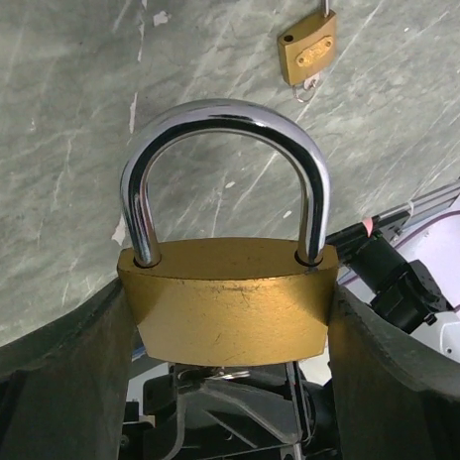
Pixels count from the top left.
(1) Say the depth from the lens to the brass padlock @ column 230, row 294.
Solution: Somewhere near 11.9 centimetres.
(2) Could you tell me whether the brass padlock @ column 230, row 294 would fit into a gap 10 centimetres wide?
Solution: Yes
